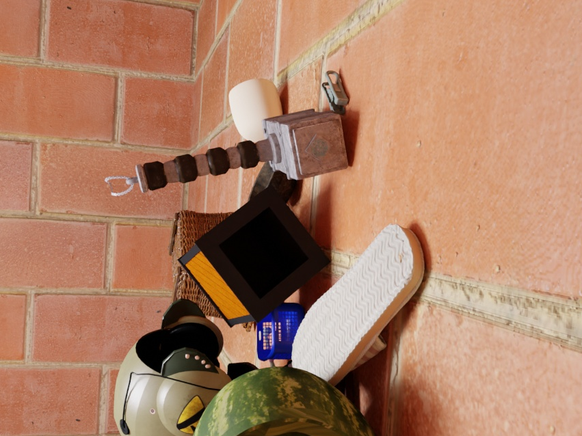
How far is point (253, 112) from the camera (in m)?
1.171
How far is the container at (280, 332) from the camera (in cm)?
103.2
